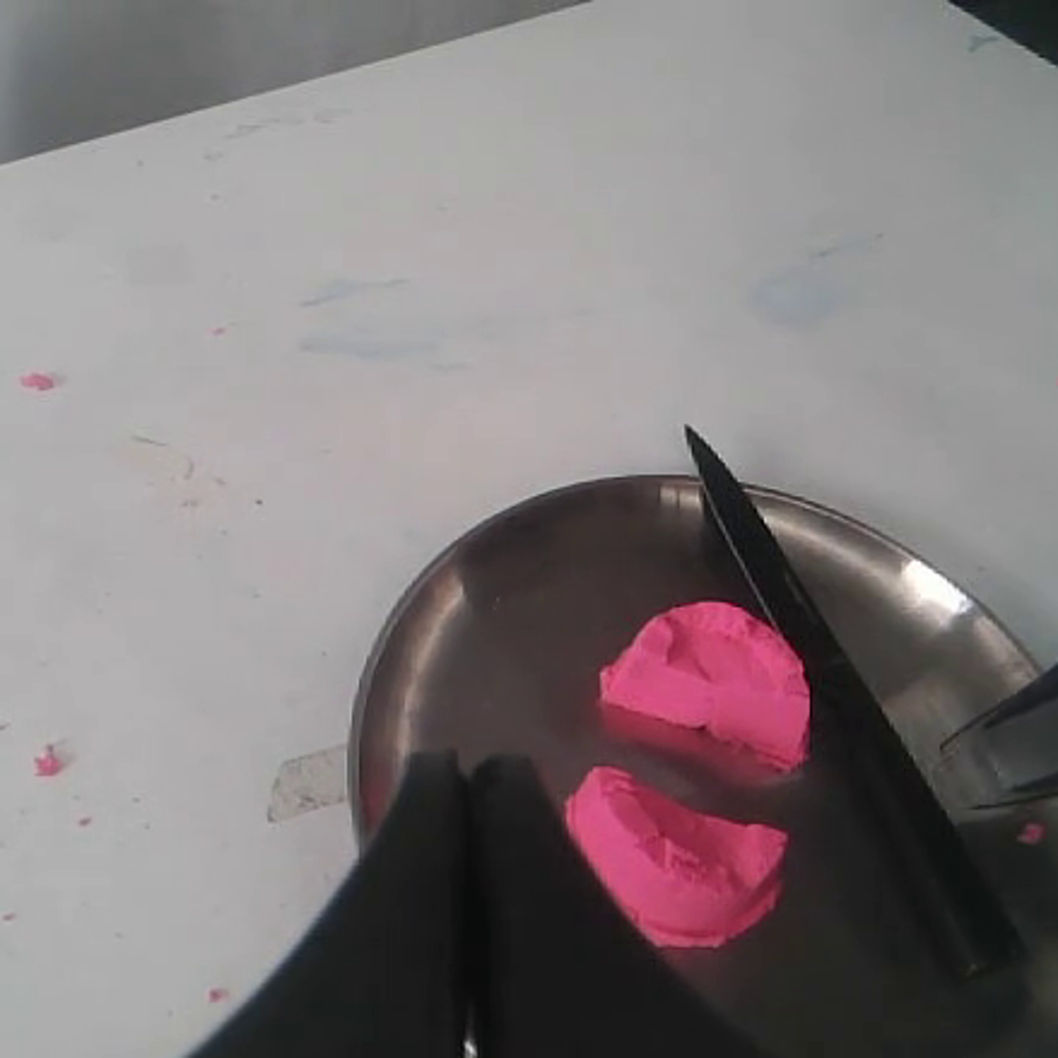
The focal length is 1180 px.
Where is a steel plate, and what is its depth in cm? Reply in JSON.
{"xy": [483, 627], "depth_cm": 46.0}
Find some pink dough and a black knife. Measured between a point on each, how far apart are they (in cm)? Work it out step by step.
Pink dough: pixel (712, 678), depth ~ 42.6 cm
Black knife: pixel (844, 700), depth ~ 41.9 cm
Difference in the image plane ~ 4.5 cm
Depth difference = 42.6 - 41.9 = 0.7 cm
Distance = sqrt(difference in the image plane**2 + depth difference**2) = sqrt(4.5**2 + 0.7**2) = 4.6 cm
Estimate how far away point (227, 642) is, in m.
0.450
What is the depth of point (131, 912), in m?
0.378
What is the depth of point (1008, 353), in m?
0.597
